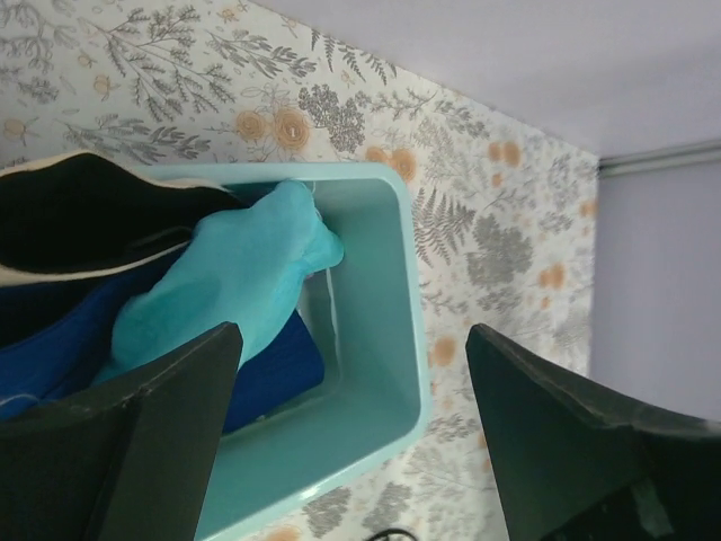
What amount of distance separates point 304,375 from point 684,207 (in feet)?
2.36

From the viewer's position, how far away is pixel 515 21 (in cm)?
41.4

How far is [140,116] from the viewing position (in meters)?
0.35

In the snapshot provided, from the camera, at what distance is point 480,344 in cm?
13.5

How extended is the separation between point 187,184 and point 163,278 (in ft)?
0.17

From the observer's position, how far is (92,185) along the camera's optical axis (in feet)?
0.62

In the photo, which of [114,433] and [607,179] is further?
[607,179]

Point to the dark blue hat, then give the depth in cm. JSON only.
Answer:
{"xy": [276, 373], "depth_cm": 34.8}

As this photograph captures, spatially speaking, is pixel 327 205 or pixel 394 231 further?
pixel 327 205

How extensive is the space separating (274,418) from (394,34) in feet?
1.28

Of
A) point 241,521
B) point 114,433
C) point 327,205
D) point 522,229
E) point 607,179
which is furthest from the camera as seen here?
point 607,179

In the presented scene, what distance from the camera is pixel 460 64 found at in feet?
1.64

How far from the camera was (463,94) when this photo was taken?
57.2 cm

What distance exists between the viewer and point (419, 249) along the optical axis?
21.10 inches

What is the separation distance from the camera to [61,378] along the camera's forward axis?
0.619 ft

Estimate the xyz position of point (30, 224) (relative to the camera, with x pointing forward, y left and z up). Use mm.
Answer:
(181, 139, 22)

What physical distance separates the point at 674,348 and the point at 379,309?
0.64 meters

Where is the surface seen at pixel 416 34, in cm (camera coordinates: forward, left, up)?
(44.3, -5.4, 24.7)
